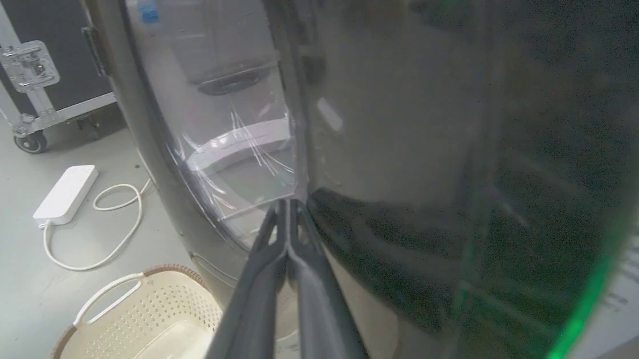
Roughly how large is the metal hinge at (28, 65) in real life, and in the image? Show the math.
Real size ≈ 12.8 cm
Opposite edges: (21, 43), (36, 88)
Size in the image = √((36 - 21)² + (88 - 43)²) = 47 px
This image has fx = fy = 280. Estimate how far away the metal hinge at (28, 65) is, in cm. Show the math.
Distance = focal length × real size / size in the image = 280 × 12.8 / 47 = 76.3 cm
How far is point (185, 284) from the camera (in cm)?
49.6
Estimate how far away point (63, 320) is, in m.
0.569
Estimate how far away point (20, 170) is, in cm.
96.3
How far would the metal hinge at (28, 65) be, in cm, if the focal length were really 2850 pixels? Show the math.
Distance = focal length × real size / size in the image = 2850 × 12.8 / 47 = 776.2 cm
